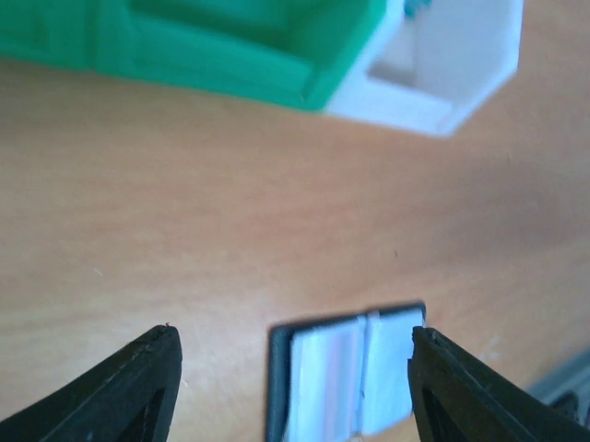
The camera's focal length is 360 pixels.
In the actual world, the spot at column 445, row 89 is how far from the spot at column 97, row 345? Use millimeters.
about 285mm
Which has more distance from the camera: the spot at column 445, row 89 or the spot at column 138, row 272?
the spot at column 445, row 89
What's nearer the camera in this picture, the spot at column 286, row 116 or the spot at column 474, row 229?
the spot at column 286, row 116
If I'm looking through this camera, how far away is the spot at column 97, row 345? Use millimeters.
about 191mm
